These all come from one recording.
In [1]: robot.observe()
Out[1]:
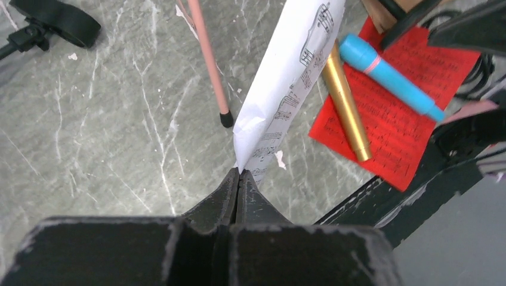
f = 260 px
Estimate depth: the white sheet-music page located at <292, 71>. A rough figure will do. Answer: 0.12 meters
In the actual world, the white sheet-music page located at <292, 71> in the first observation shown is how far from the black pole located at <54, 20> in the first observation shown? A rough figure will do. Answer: 0.39 meters
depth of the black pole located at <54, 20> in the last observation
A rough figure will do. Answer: 0.35 meters
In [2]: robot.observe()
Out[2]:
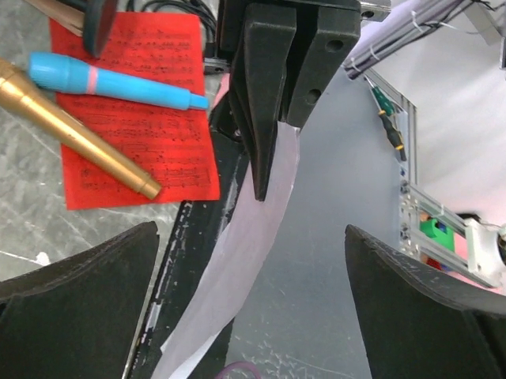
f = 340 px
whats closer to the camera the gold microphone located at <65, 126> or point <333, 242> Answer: The gold microphone located at <65, 126>
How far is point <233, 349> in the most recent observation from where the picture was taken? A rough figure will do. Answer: 0.47 meters
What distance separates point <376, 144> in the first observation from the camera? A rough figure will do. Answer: 0.46 meters
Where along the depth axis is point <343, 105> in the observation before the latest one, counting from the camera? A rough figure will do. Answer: 0.43 meters
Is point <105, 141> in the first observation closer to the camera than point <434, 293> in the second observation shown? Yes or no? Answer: No
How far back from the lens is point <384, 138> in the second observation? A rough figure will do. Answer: 0.85 meters
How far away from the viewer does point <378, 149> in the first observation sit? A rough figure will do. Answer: 0.46 meters
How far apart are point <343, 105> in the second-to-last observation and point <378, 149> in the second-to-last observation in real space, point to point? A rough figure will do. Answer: 0.11 meters
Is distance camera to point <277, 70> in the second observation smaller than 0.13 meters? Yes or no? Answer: No
